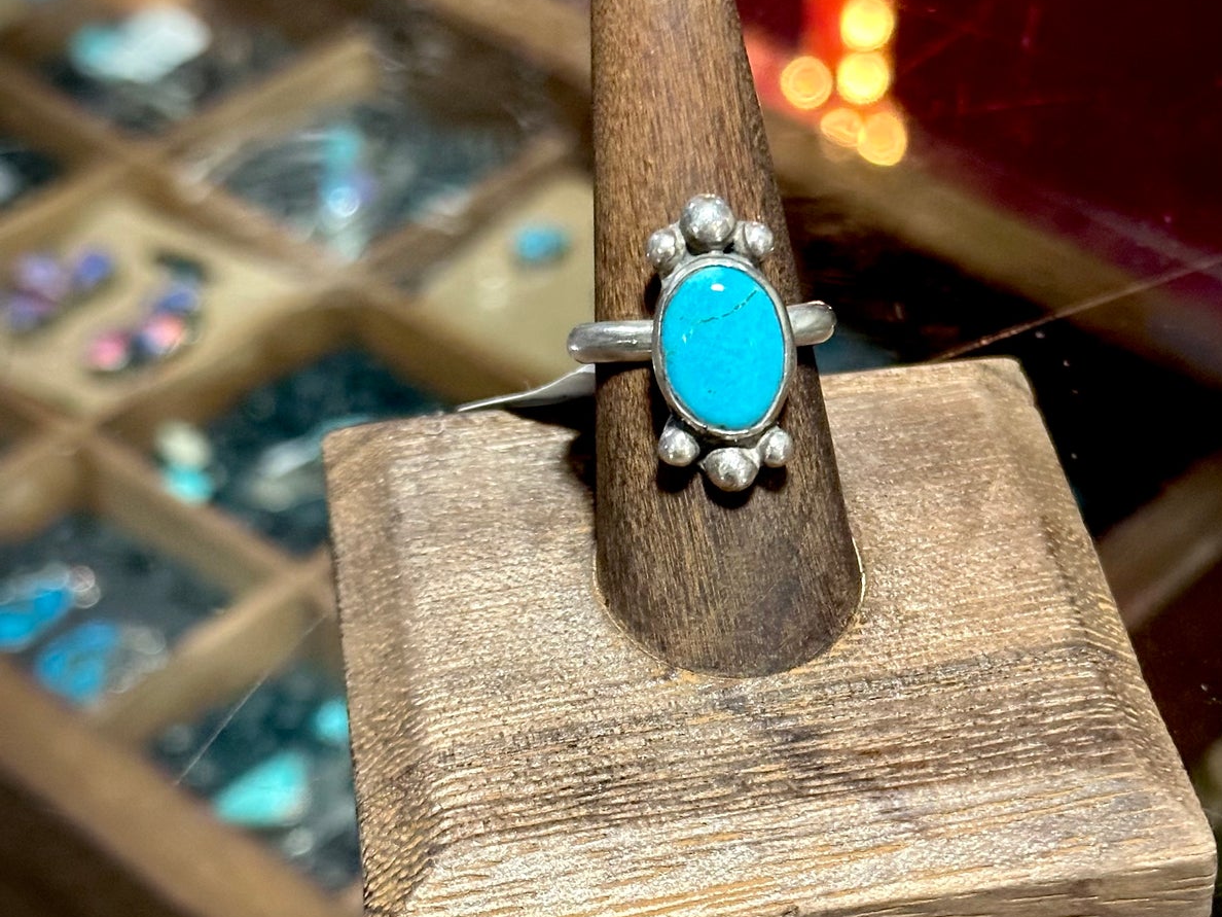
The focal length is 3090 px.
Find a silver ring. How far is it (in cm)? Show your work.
Position in the image: (714, 344)
Opposite edges: (695, 199), (735, 492)
Span in pixels = sqrt((735 - 695)**2 + (492 - 199)**2) = 296 px
True span ~ 2.4 cm
Distance from the camera = focal length * true span / span in pixels = 3090 * 2.4 / 296 = 25.1 cm
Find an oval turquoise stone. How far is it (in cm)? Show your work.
Position in the image: (723, 347)
Opposite edges: (712, 262), (733, 430)
Span in pixels = sqrt((733 - 712)**2 + (430 - 262)**2) = 169 px
True span ~ 1.3 cm
Distance from the camera = focal length * true span / span in pixels = 3090 * 1.3 / 169 = 23.8 cm
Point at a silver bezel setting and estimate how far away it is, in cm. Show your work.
Position in the image: (641, 342)
Opposite edges: (688, 465), (707, 194)
Span in pixels = sqrt((707 - 688)**2 + (465 - 194)**2) = 272 px
True span ~ 2.2 cm
Distance from the camera = focal length * true span / span in pixels = 3090 * 2.2 / 272 = 25.0 cm
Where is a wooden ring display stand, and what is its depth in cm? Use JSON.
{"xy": [733, 633], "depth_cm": 25.7}
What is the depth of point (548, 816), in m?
0.25
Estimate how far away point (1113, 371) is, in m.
0.31
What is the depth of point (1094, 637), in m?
0.26
